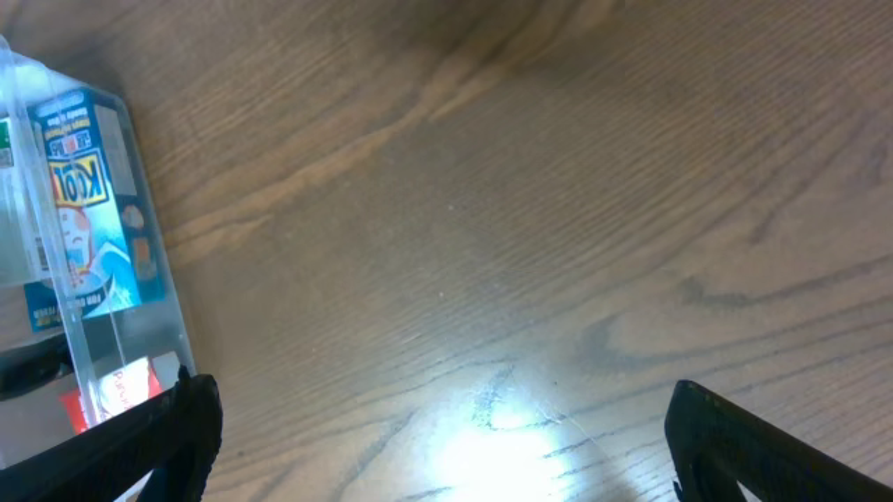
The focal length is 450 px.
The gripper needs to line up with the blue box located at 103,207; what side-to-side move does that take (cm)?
25.6 cm left
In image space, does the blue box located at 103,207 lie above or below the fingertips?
above
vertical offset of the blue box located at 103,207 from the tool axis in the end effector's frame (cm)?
4.0 cm down
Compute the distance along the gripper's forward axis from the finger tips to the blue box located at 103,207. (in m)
0.246 m
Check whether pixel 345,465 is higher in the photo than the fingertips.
no
